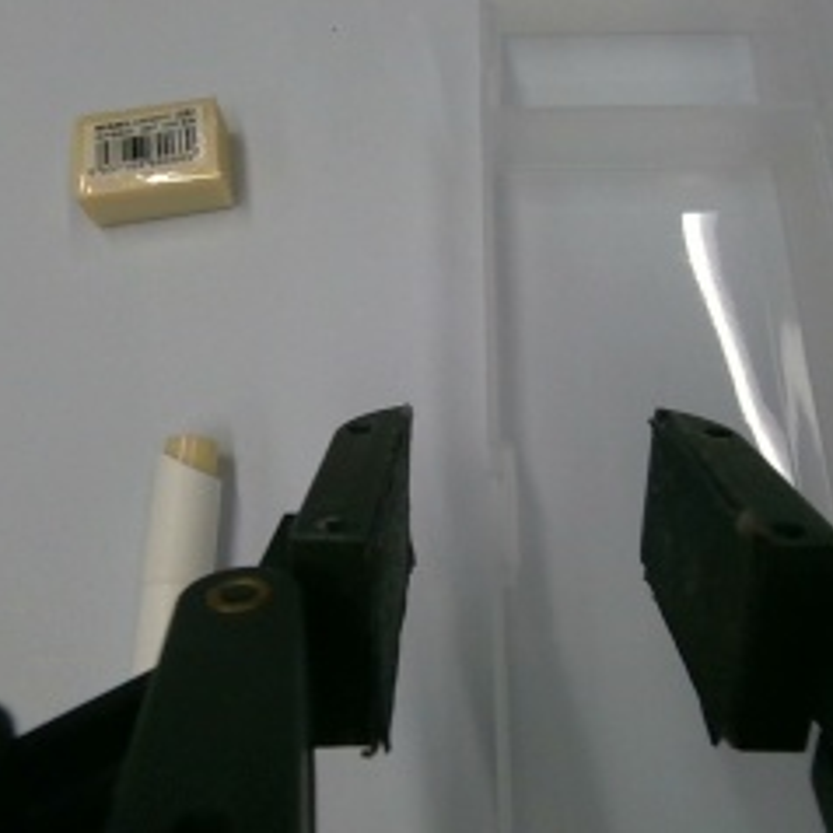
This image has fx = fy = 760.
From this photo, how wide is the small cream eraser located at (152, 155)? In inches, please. 0.9in
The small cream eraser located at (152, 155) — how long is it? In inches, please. 1.3in
